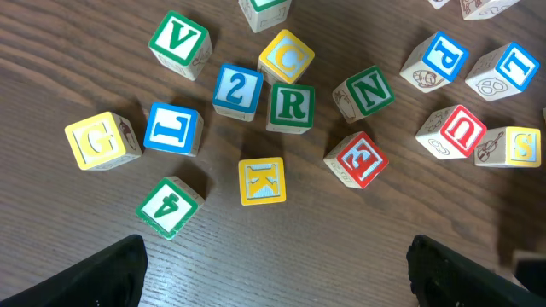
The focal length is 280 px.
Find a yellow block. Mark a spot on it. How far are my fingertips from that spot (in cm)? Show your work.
Where the fingertips would meet: pixel (272, 251), depth ≈ 9.5 cm
Yellow block: pixel (262, 184), depth ≈ 18.5 cm
Ahead = object depth - fingertip depth = 18.5 - 9.5 = 9.0 cm
Right of the fingertips ≈ -0.8 cm
Down from the fingertips ≈ -1.3 cm
Total distance = sqrt(ahead^2 + right^2 + down^2) = sqrt(9.0^2 + (-0.8)^2 + (-1.3)^2) = 9.1 cm
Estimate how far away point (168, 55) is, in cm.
18.3
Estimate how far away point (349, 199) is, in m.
0.222
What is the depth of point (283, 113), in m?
0.190
